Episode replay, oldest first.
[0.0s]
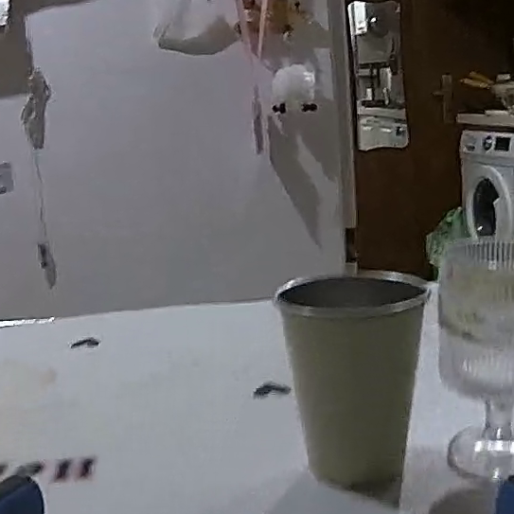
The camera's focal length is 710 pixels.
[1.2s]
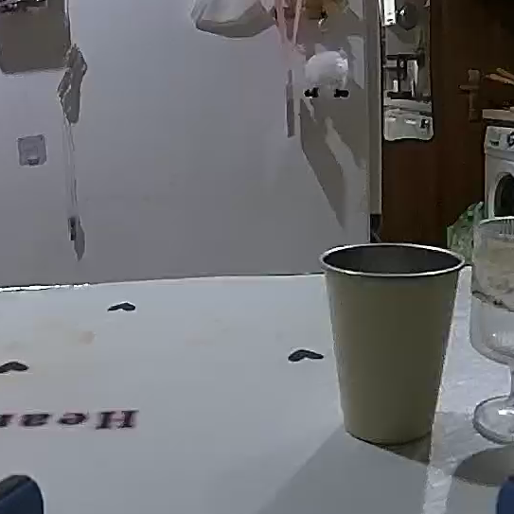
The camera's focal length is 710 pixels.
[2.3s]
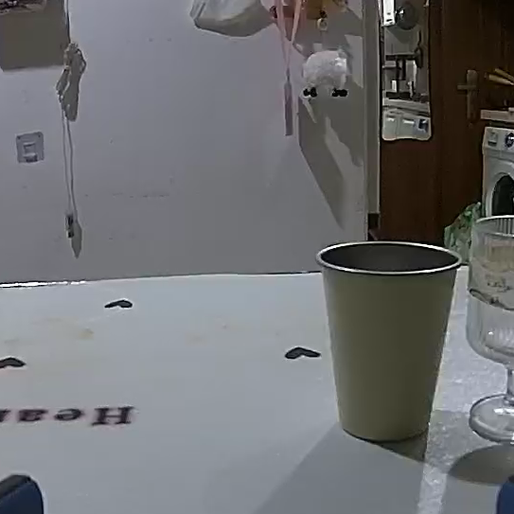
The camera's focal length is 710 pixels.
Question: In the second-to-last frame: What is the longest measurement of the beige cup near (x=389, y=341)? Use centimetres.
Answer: 12.2

